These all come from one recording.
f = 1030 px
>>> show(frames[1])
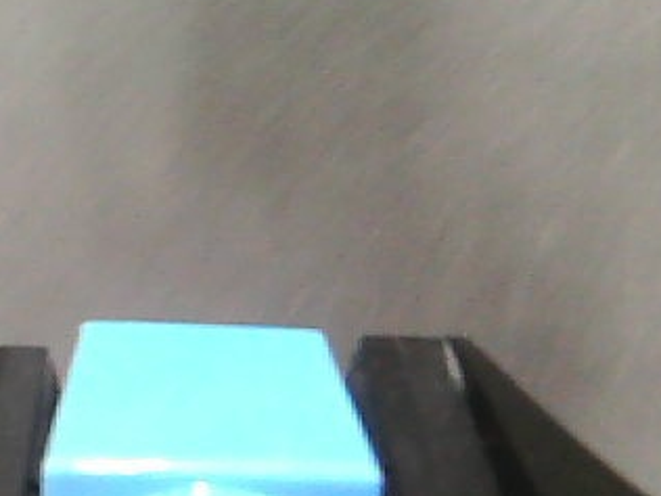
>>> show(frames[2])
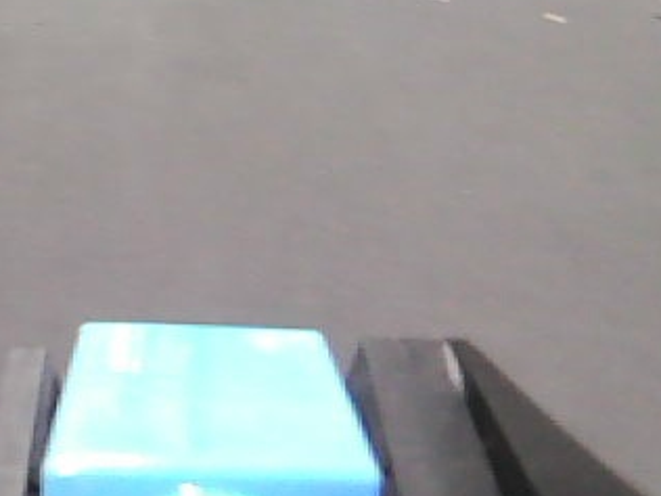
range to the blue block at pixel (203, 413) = 101 millimetres.
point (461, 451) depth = 100 millimetres.
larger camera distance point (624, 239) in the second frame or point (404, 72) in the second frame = Point (404, 72) in the second frame.
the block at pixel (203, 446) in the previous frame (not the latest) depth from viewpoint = 89 millimetres.
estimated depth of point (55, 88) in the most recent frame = 742 millimetres.
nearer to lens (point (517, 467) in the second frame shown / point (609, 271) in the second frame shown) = Point (517, 467) in the second frame shown.
